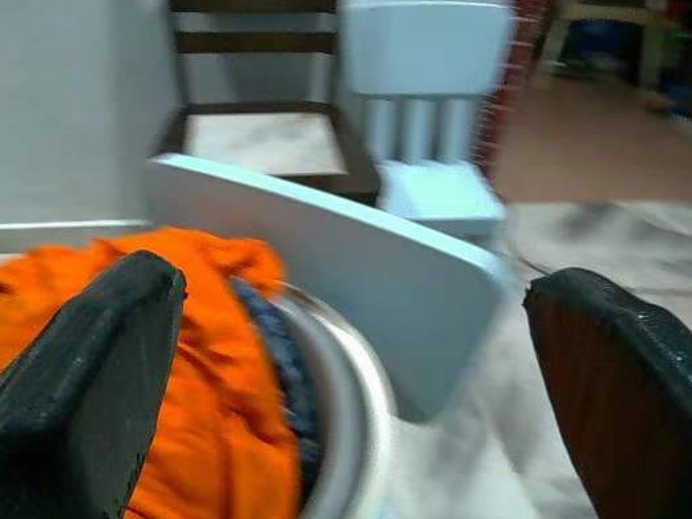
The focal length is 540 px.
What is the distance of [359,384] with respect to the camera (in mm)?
402

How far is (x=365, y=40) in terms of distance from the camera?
46.59 inches

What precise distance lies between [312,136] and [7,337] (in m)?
0.789

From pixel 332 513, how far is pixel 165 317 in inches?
10.28

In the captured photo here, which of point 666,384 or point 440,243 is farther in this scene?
point 440,243

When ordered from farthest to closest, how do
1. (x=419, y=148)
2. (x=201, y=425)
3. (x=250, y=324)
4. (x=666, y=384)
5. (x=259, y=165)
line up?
(x=419, y=148)
(x=259, y=165)
(x=250, y=324)
(x=201, y=425)
(x=666, y=384)

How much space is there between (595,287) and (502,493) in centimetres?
98.1

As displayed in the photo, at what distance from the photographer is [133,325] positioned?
73 millimetres

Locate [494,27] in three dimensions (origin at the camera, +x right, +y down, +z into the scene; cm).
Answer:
(31.7, -49.9, 118.7)

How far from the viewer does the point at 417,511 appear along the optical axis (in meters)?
0.911

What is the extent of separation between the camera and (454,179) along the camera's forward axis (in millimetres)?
1265

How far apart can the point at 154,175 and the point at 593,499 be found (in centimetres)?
53.1

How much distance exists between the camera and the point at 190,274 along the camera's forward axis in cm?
43.5

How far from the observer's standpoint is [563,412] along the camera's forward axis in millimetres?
93

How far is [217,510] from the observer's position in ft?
1.108

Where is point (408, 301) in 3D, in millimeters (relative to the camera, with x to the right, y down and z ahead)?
(53, 37, 467)

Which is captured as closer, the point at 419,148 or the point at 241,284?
the point at 241,284

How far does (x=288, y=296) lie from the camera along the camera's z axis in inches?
18.52

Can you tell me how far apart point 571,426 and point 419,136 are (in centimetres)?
125.1

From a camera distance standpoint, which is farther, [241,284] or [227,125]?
[227,125]

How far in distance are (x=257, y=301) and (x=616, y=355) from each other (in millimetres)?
384

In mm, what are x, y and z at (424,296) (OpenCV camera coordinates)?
(65, 31, 458)

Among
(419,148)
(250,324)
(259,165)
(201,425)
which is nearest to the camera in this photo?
(201,425)
